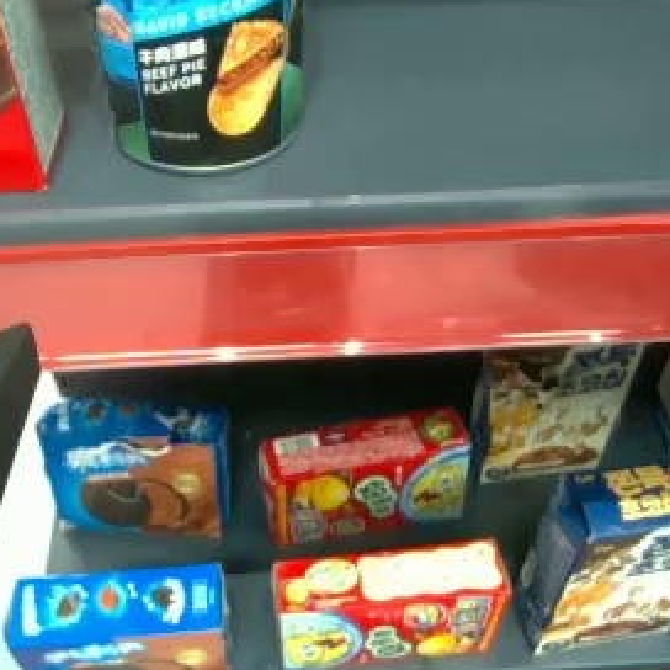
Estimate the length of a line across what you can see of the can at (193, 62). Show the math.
Actual size ≈ 6.1 cm
Endpoints: (102, 62), (299, 62)
Apparent size = 299 - 102 = 197 px
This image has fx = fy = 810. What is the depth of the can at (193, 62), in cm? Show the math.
Distance from the camera = focal length * actual size / apparent size = 810 * 6.1 / 197 = 25.1 cm
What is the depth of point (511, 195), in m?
0.25
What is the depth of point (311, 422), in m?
0.60
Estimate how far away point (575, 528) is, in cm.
47.0
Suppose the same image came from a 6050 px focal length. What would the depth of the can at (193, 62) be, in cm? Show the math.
Distance from the camera = focal length * actual size / apparent size = 6050 * 6.1 / 197 = 187.3 cm
